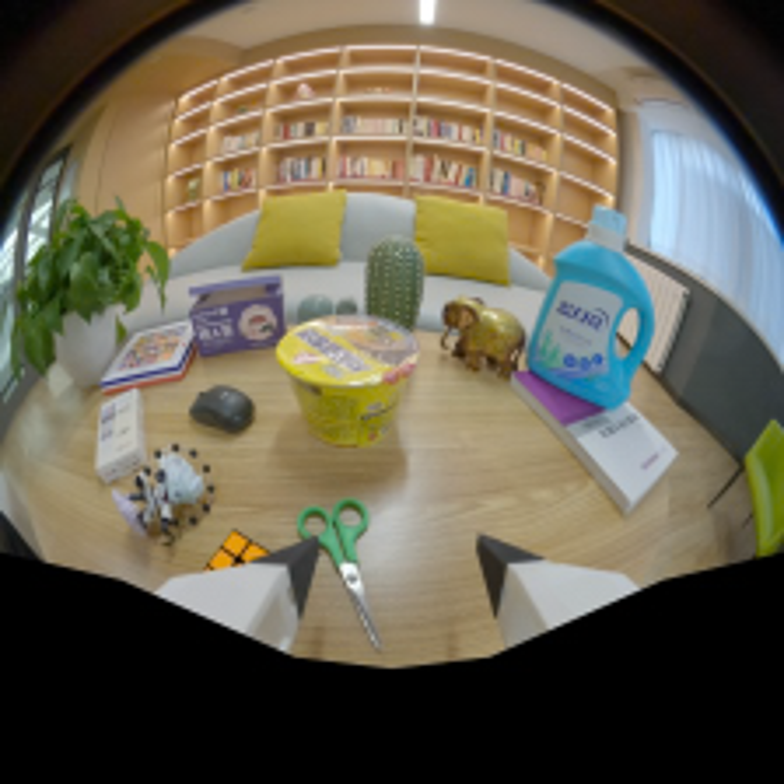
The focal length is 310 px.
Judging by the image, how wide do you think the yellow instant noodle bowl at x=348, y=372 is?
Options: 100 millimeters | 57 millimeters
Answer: 100 millimeters
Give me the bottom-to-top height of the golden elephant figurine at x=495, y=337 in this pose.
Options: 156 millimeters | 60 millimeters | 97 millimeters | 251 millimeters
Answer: 97 millimeters
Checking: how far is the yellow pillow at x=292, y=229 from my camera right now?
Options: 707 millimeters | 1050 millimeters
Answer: 1050 millimeters
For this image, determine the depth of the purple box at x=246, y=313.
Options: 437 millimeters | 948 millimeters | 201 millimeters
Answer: 437 millimeters
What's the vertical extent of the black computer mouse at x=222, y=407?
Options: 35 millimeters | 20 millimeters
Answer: 35 millimeters
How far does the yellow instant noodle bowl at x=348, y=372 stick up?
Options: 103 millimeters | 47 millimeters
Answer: 103 millimeters
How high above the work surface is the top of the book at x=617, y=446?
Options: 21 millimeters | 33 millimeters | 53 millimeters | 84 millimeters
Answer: 21 millimeters
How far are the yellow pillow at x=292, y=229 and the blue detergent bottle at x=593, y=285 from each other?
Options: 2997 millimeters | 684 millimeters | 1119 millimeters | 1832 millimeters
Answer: 1119 millimeters
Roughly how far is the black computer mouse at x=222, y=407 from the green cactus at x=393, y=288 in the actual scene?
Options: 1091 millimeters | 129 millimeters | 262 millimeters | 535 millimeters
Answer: 262 millimeters
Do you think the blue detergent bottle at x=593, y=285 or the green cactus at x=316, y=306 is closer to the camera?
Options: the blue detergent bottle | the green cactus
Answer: the blue detergent bottle
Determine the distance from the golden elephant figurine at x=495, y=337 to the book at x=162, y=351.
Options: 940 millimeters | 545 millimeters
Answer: 545 millimeters
